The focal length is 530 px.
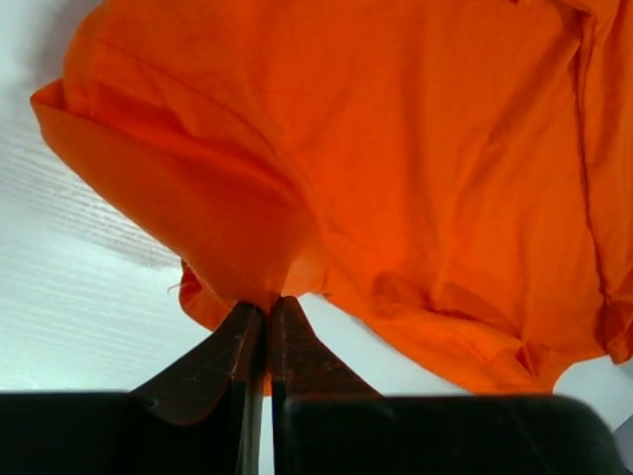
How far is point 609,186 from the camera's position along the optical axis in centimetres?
38.2

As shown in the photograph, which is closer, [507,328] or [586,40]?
[586,40]

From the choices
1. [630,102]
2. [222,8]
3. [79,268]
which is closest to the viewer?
[222,8]

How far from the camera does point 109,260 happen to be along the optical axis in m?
0.253

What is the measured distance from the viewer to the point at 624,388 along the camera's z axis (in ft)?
2.249

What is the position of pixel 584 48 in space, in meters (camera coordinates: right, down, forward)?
(0.150, -0.106, 0.301)

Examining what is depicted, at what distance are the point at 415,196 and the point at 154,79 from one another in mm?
167

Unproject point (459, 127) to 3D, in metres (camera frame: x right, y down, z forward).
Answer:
(0.081, -0.062, 0.302)

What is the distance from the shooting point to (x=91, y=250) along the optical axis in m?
0.247

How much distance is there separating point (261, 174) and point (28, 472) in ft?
0.751

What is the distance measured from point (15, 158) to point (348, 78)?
154 mm

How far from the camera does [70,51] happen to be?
0.644 ft

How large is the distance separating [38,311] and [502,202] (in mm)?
288

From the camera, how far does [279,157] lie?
0.850ft

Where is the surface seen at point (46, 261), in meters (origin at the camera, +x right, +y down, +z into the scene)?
(-0.128, 0.011, 0.239)

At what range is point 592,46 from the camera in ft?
0.976

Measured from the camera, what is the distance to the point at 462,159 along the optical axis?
0.316 m

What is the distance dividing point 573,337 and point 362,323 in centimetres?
25.6

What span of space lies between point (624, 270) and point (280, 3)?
410mm

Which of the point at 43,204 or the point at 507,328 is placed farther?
the point at 507,328

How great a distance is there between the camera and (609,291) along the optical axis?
1.590 feet

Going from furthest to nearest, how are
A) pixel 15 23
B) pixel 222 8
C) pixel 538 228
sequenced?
pixel 538 228 → pixel 222 8 → pixel 15 23
